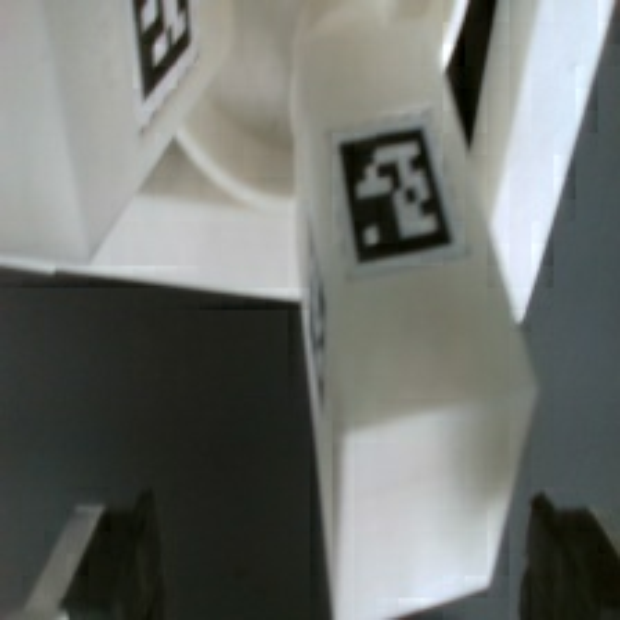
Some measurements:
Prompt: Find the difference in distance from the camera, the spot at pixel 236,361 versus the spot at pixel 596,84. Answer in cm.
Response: approximately 5.5 centimeters

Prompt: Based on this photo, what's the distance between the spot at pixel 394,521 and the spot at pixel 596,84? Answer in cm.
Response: approximately 13.1 centimeters

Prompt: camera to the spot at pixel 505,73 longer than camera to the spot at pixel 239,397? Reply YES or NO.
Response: NO

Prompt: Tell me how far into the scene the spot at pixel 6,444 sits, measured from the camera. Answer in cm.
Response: approximately 23.9 centimeters

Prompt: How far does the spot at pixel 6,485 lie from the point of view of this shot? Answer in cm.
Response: approximately 25.2 centimeters

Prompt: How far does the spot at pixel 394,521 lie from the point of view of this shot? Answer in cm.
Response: approximately 8.3 centimeters

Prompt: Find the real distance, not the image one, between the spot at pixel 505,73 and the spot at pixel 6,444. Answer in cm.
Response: approximately 26.3 centimeters

